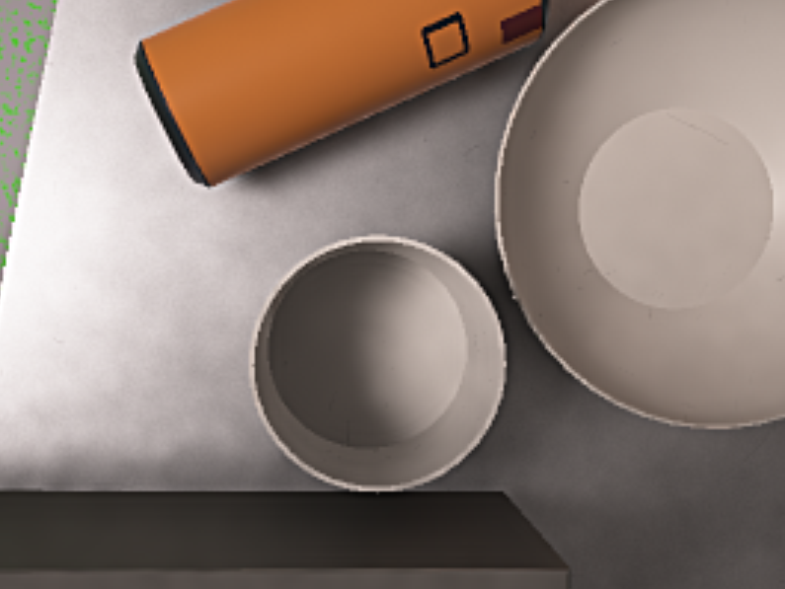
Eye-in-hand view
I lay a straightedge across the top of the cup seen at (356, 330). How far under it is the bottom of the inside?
6.6 cm
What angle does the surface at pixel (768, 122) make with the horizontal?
31°
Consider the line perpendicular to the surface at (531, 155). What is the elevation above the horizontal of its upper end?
46°
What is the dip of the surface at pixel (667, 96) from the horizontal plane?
29°
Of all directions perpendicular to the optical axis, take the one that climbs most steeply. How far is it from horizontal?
4°
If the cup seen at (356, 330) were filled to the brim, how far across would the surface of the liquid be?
7.7 cm
